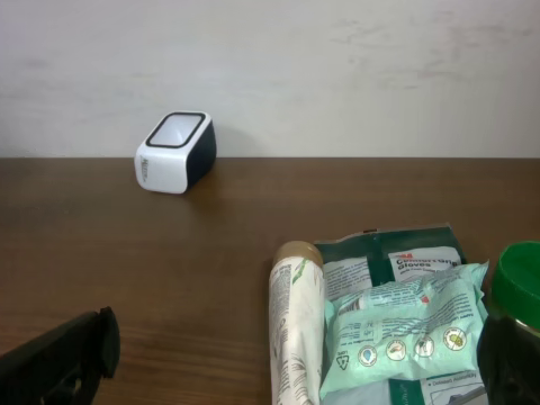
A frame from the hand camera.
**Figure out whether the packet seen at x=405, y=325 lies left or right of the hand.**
Right, no doubt.

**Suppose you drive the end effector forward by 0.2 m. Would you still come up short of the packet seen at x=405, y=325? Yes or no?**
No.

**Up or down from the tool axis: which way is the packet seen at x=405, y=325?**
Move the gripper down.

